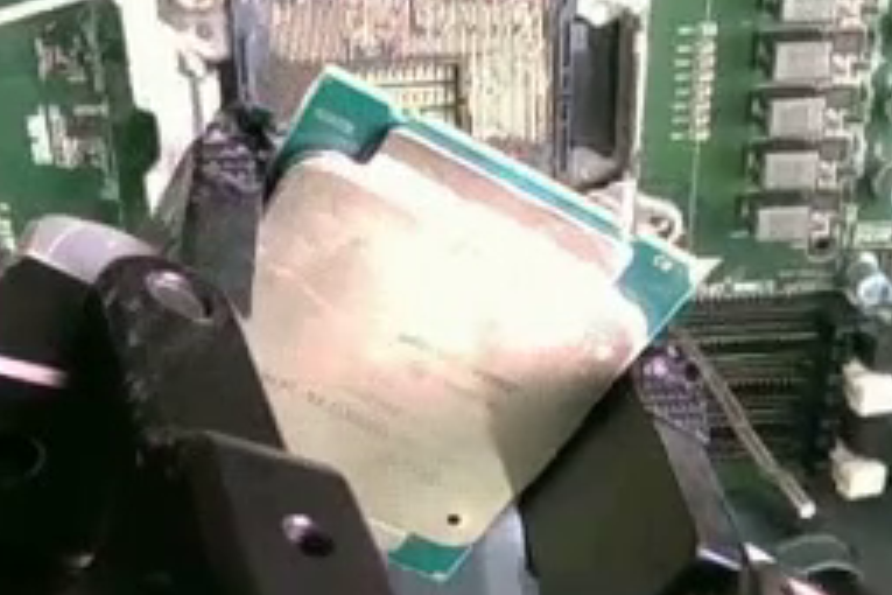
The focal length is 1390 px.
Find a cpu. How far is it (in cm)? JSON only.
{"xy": [446, 313], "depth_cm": 14.1}
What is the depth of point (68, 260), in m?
0.128
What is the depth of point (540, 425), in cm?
14.9
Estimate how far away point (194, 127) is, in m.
0.250
